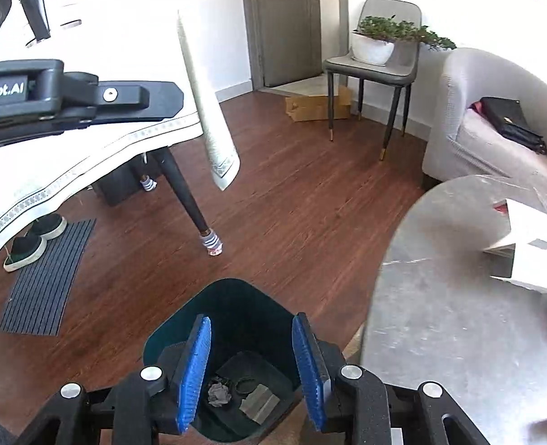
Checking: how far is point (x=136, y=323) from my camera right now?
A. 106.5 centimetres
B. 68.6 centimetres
B.
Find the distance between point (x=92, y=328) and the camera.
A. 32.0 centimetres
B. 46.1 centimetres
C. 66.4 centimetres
C.
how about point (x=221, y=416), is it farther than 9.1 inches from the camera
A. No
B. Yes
B.
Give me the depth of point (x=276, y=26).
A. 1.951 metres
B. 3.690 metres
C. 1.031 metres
A.
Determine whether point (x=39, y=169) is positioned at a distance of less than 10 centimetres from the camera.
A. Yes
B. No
B.
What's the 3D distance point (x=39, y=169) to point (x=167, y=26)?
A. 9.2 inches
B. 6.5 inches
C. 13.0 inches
C.
